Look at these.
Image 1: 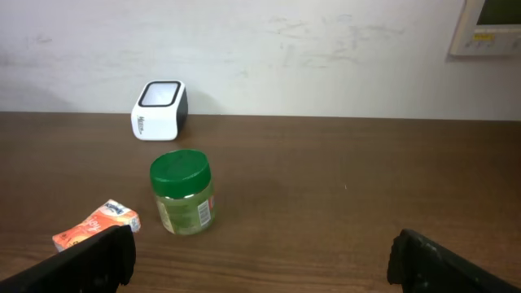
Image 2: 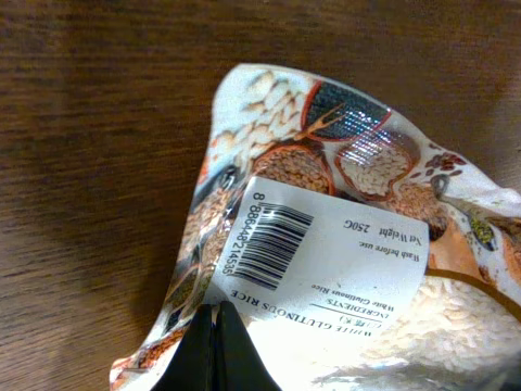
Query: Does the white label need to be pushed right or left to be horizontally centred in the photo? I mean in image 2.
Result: left
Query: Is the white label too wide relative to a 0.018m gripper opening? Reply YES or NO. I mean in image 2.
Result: YES.
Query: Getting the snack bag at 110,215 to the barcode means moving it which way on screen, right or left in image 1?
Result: right
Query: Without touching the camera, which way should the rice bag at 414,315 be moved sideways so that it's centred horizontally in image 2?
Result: left
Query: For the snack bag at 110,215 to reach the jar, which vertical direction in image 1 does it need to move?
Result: up
